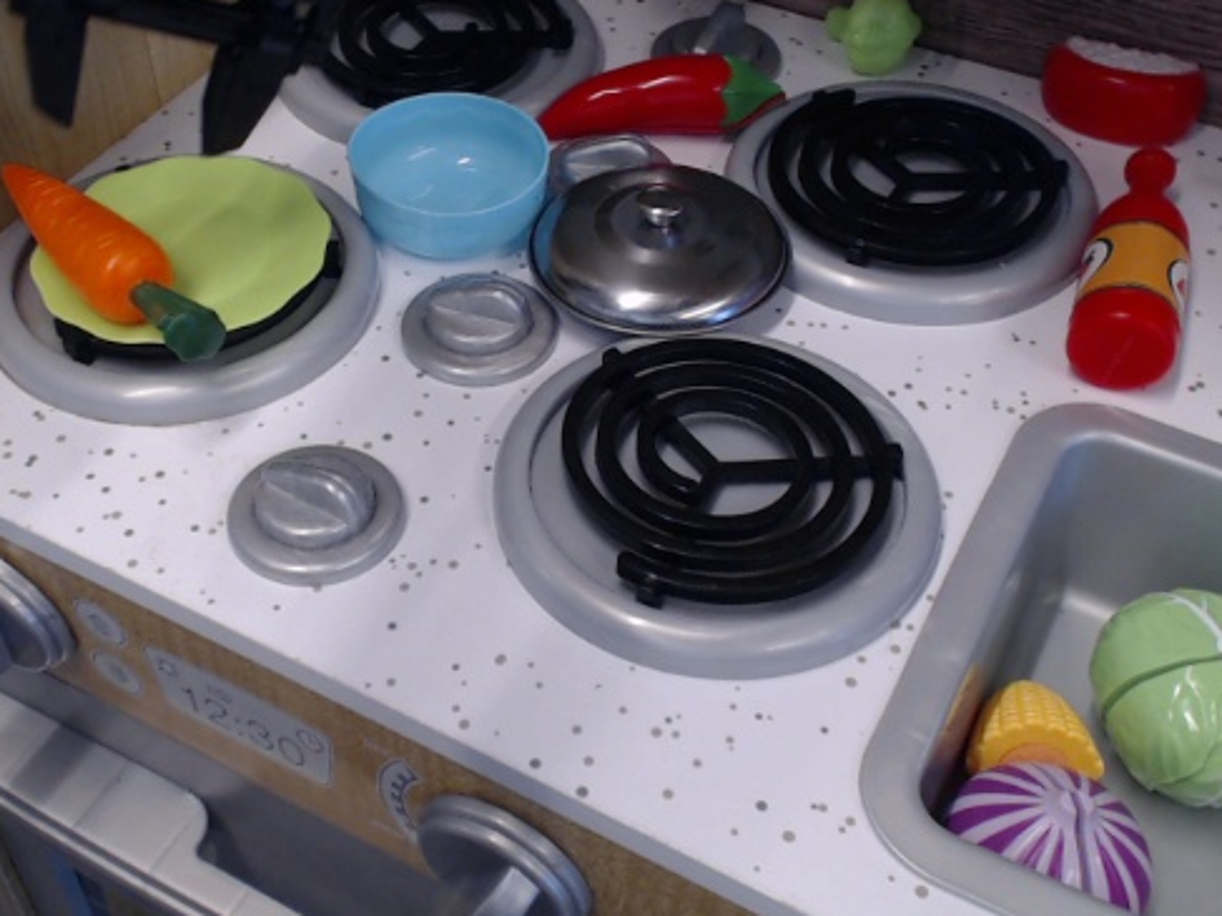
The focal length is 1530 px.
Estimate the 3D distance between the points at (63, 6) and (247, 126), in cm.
6.9
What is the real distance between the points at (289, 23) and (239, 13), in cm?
1.6
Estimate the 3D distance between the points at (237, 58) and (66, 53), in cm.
5.0
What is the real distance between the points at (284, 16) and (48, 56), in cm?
7.0
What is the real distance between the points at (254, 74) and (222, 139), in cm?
3.1
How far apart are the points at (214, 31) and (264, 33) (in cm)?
1.7
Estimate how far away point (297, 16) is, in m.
0.47
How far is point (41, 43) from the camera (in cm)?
44.5
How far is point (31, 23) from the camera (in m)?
0.44
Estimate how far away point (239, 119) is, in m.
0.48
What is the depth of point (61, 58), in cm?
45.0
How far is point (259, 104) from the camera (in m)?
0.47
